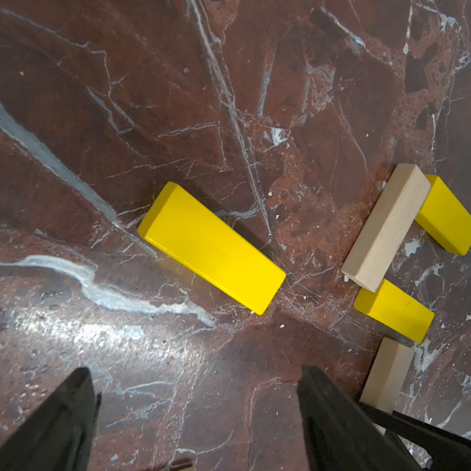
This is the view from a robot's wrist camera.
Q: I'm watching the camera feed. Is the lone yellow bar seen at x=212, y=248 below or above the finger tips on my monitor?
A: above
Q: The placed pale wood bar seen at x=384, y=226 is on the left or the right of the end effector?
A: right
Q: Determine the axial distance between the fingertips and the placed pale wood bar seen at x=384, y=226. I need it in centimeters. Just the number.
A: 12.1
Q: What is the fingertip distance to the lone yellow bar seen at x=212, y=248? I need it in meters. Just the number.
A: 0.068
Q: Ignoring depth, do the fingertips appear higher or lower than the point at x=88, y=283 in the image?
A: lower
